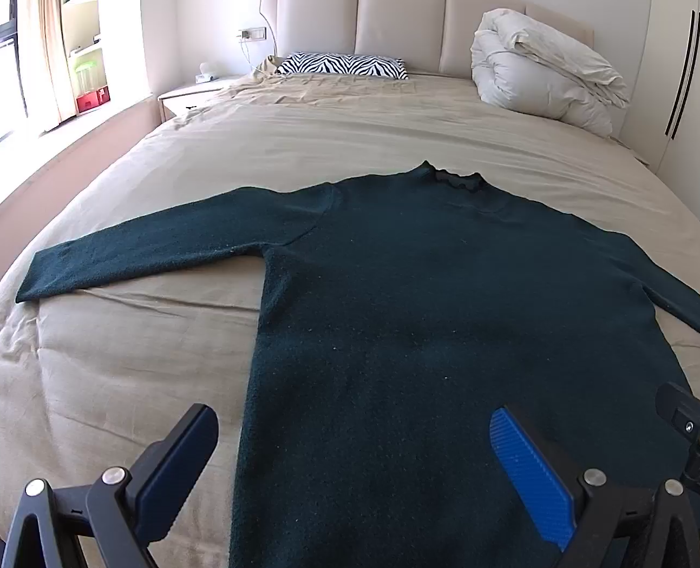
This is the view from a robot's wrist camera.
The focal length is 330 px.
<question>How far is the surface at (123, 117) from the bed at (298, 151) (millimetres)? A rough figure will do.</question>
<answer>1433</answer>
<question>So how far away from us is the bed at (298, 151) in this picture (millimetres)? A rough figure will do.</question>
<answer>567</answer>
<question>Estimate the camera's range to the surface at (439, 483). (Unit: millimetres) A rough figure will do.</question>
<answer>188</answer>
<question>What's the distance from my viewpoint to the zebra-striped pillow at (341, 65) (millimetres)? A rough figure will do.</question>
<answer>1321</answer>
